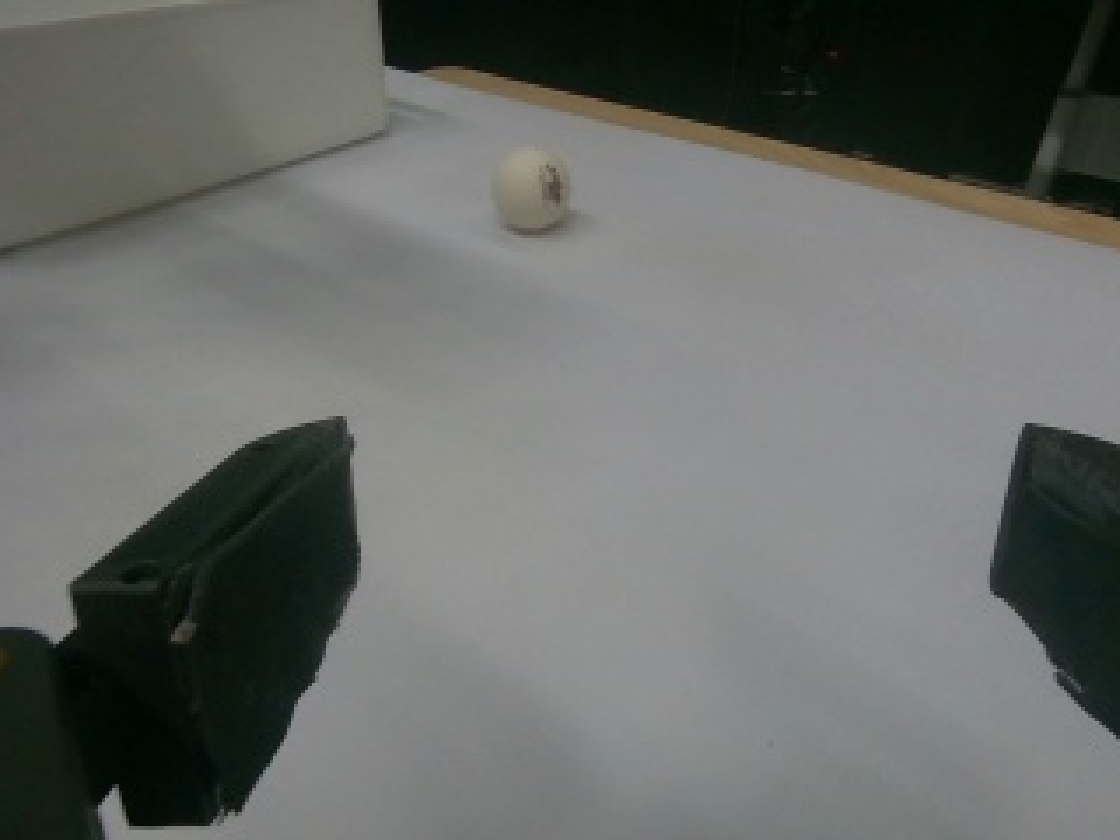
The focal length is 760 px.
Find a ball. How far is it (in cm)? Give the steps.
Location: (533, 183)
Endpoints: (532, 148), (532, 229)
Size in pixels = 229 - 148 = 81 px
Physical size ~ 3.8 cm
Depth = focal length * physical size / size in pixels = 760 * 3.8 / 81 = 35.7 cm
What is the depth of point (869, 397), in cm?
28.1
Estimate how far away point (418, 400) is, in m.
0.28
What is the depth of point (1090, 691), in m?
0.07
